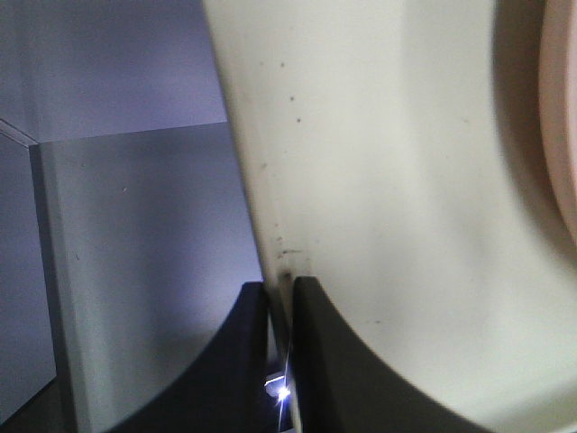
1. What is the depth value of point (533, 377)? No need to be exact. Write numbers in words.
Fifteen centimetres
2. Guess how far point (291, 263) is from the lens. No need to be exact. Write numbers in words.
Thirteen centimetres
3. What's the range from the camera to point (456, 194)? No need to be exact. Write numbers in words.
Fourteen centimetres
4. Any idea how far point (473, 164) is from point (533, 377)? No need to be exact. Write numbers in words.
Eight centimetres
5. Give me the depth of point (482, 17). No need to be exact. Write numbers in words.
Thirteen centimetres
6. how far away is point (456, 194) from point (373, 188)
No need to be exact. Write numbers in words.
Three centimetres
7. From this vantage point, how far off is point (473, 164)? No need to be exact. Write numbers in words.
Fourteen centimetres
